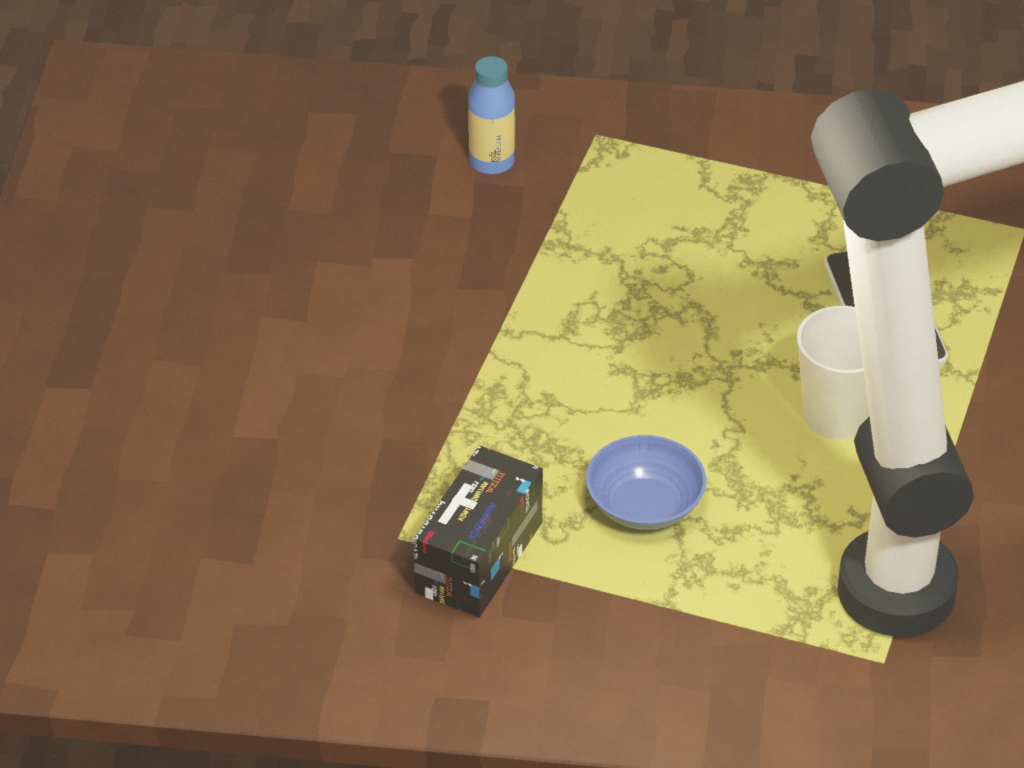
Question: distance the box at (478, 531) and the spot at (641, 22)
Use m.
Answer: The box at (478, 531) and the spot at (641, 22) sit about 1.76 metres from each other.

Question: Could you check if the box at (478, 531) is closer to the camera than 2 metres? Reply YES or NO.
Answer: NO

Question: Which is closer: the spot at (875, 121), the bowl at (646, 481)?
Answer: Of the spot at (875, 121) and the bowl at (646, 481), the lower depth value goes to the spot at (875, 121).

